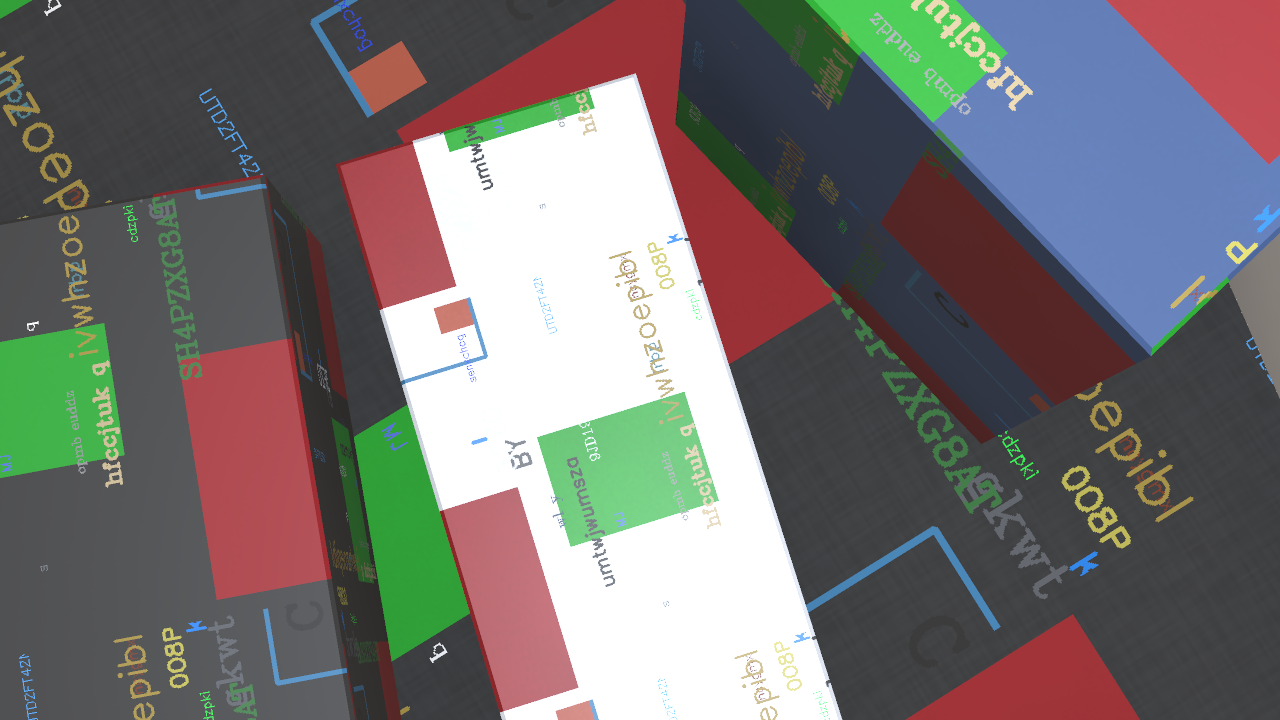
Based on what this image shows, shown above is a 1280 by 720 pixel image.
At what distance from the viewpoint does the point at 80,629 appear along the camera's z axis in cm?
38.6

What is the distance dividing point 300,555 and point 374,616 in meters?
0.058

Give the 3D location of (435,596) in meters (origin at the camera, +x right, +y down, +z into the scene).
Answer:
(-0.046, 0.053, 0.461)

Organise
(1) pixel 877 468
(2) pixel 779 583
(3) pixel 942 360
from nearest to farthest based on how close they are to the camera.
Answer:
(2) pixel 779 583 → (3) pixel 942 360 → (1) pixel 877 468

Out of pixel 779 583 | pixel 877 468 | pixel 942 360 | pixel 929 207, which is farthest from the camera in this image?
pixel 877 468

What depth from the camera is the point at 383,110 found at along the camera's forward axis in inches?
18.72

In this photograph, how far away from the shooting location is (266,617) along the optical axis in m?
0.386

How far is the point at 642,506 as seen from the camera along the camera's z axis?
388 mm

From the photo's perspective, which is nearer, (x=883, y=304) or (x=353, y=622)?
(x=353, y=622)

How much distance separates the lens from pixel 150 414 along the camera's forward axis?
0.391 metres

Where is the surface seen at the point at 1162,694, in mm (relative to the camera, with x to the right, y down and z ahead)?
(116, 74, 459)

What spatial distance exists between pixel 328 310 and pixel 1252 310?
0.678ft

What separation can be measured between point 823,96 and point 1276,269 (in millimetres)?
137

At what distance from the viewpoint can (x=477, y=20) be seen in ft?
1.570

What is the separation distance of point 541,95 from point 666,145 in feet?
0.102

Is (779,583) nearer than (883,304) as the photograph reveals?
Yes

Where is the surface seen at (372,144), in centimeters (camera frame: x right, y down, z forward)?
(-6.1, -4.9, 47.5)

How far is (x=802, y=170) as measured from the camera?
407 mm

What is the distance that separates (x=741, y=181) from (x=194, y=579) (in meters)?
0.153

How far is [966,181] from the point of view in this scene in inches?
12.73

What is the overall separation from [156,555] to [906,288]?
0.506ft

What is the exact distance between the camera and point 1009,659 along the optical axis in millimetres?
460
